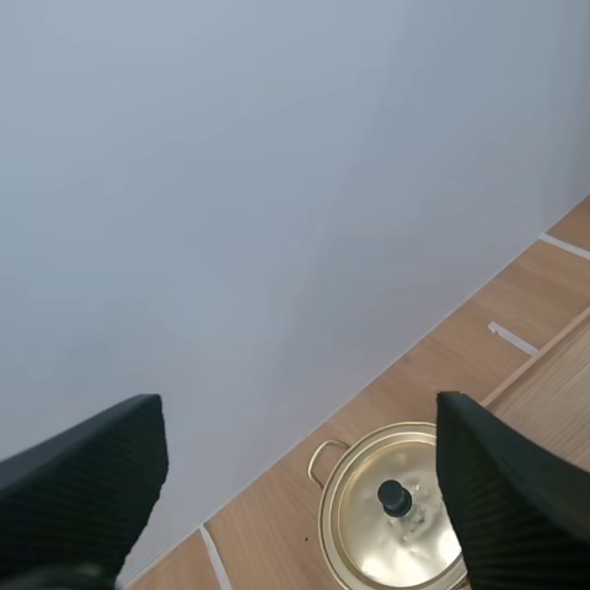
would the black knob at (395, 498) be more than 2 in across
no
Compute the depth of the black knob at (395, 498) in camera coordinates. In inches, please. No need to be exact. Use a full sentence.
The black knob at (395, 498) sits 17 in from the camera.
